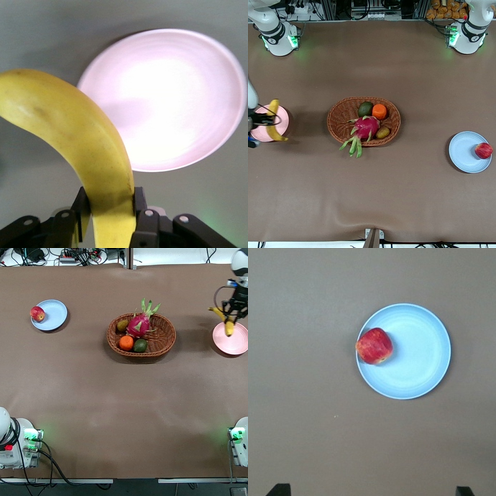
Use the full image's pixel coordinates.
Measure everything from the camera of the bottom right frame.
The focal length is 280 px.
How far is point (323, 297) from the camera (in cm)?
61.0
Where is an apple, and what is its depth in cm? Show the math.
Position in the image: (373, 345)
Edge pixels: (359, 356), (388, 337)
Size in pixels = sqrt((388 - 359)^2 + (356 - 337)^2) = 35 px
True size: about 7.0 cm
Distance = focal length * true size / size in pixels = 280 * 7.0 / 35 = 56.0 cm
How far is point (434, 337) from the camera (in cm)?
58.9
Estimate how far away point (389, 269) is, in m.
0.589
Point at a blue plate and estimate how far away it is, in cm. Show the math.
Position in the image: (419, 358)
Edge pixels: (403, 303), (403, 399)
Size in pixels = 399 - 303 = 96 px
True size: about 20.1 cm
Distance = focal length * true size / size in pixels = 280 * 20.1 / 96 = 58.6 cm
